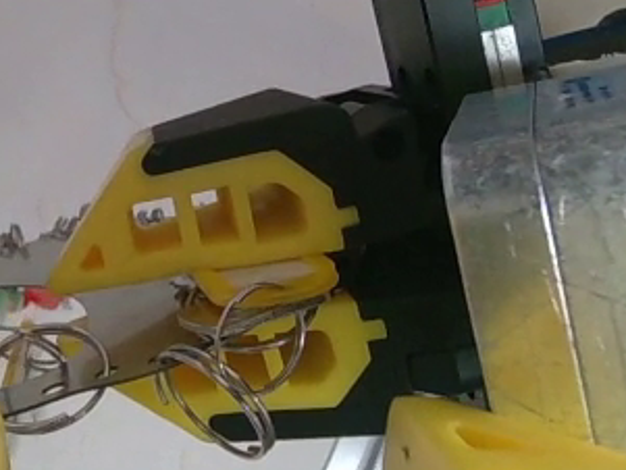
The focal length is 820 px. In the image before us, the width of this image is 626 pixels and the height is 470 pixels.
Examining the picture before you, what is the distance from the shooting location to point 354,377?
0.154m

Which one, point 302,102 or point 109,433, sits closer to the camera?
point 302,102

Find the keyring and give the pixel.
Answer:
(1, 369)

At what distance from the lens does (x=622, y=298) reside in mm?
80

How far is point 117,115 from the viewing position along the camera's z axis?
640 mm

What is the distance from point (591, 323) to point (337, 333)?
74 millimetres

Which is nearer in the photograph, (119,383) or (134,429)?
(119,383)

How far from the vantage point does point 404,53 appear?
0.476 ft

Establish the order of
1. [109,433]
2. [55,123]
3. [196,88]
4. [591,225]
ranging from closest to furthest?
[591,225]
[109,433]
[55,123]
[196,88]

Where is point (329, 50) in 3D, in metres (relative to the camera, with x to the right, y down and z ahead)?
(0.015, -0.167, 0.741)

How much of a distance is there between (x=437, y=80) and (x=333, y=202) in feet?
0.090

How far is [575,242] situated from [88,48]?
2.093 feet

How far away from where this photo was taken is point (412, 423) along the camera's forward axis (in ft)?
0.292

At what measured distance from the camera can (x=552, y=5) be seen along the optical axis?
0.805 m

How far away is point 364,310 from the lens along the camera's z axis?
0.491 feet

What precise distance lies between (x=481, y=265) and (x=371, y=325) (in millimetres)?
68

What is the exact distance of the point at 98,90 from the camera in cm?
64.6

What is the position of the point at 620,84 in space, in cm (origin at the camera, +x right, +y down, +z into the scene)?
(3.2, -1.6, 9.0)
